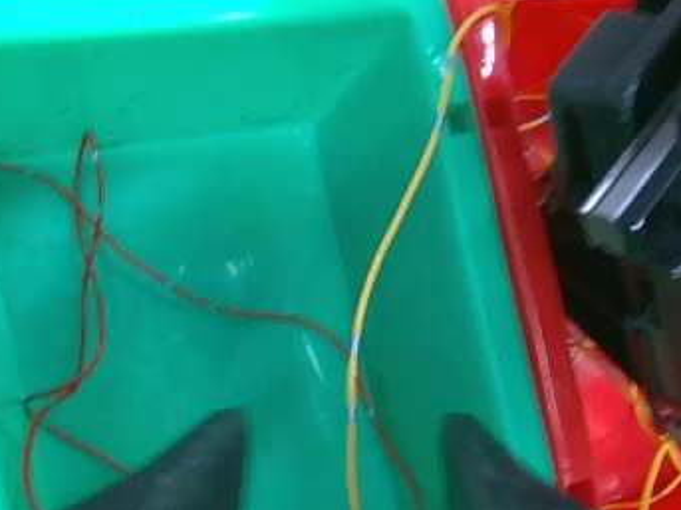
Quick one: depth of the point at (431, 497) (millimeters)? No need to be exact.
217 millimeters
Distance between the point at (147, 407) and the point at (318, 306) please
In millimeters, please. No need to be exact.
59 millimeters
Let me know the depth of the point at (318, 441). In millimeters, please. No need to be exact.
232 millimeters
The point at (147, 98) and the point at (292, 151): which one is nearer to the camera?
the point at (147, 98)
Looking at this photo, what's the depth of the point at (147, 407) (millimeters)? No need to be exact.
220 millimeters
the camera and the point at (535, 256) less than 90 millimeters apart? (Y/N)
N
